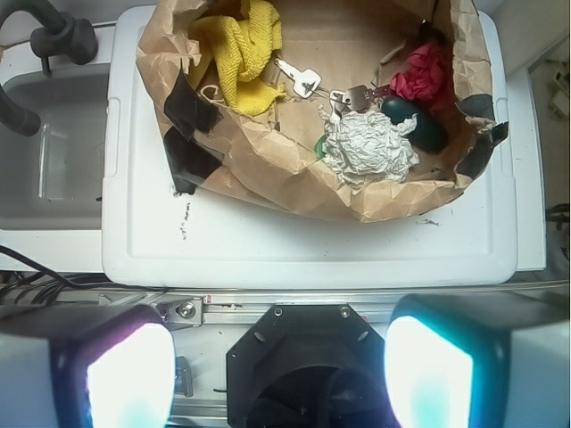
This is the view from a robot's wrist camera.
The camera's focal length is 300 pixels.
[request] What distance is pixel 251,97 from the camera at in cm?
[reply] 29.0 cm, roughly.
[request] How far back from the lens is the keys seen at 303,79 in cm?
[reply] Depth: 29.7 cm.
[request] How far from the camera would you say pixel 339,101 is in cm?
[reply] That's 29.0 cm.
